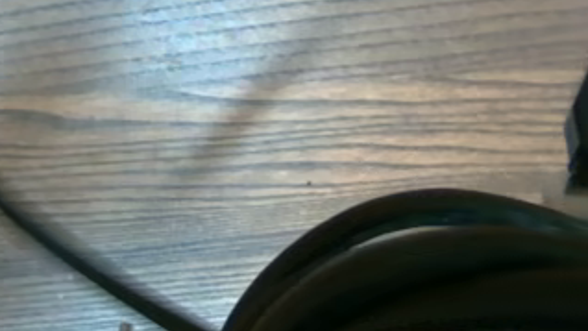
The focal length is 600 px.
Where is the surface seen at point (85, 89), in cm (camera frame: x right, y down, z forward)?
(-9.3, -3.4, 26.1)

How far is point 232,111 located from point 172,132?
0.029m

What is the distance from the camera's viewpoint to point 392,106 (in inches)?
12.11

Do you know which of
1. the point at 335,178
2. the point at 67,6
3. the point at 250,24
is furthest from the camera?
the point at 335,178

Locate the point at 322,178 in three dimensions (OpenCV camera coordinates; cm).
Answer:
(1.4, 0.7, 30.3)

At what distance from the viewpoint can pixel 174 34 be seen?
26.9cm

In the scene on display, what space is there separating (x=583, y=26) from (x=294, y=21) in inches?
6.33

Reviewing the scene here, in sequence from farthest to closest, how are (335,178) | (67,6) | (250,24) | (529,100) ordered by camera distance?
(529,100) > (335,178) > (250,24) > (67,6)

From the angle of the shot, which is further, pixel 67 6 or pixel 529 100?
pixel 529 100

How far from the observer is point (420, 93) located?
1.021 ft

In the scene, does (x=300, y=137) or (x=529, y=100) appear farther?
(x=529, y=100)

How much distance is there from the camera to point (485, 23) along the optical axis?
0.315m

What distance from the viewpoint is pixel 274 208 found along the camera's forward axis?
0.976 ft

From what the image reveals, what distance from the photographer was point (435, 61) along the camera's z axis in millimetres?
311

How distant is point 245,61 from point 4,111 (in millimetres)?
109

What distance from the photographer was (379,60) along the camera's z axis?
0.301 metres

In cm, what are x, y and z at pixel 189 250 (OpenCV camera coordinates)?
(-5.1, 4.1, 28.8)

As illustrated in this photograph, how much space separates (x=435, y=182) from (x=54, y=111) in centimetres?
19.3

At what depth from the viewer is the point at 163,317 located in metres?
0.290

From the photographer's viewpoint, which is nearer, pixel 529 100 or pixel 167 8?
pixel 167 8

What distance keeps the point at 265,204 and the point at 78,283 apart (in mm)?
97

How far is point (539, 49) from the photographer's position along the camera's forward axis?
0.327 metres

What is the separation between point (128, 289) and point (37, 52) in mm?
117
